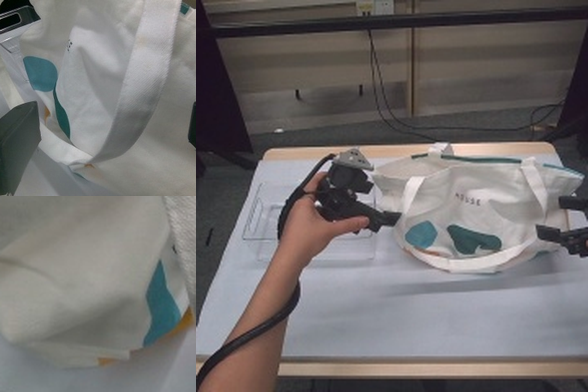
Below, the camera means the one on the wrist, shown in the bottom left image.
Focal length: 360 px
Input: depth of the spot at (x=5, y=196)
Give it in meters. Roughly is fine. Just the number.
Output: 0.11
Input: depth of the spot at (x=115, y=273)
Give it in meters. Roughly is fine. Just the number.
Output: 0.15
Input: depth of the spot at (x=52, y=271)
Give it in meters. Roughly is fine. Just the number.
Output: 0.15
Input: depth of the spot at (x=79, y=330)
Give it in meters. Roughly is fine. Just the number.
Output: 0.18
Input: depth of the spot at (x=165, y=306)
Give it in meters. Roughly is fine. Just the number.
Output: 0.21
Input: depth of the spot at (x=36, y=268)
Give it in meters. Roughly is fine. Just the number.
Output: 0.15
